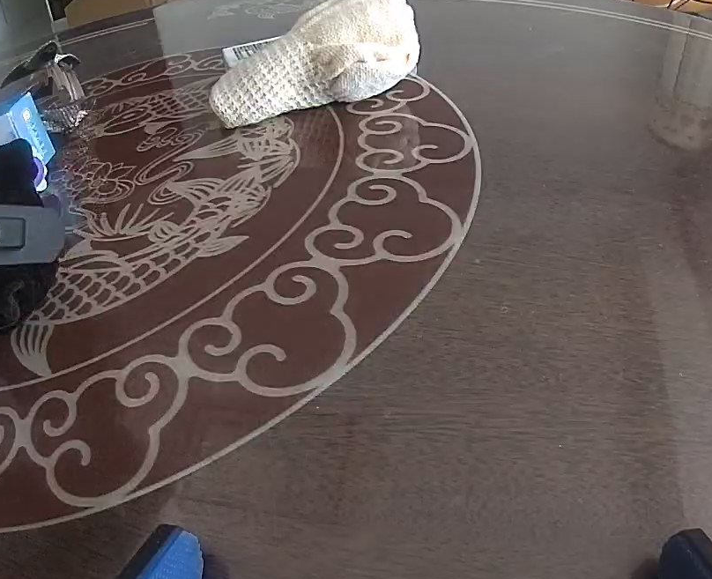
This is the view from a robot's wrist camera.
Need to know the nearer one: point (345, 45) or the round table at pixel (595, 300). the round table at pixel (595, 300)
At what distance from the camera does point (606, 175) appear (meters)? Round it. 0.20m
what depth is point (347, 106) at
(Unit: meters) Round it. 0.26m
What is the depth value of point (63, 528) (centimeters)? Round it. 12cm
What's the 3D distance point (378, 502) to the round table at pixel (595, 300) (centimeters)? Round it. 9cm
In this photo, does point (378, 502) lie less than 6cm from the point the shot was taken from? no
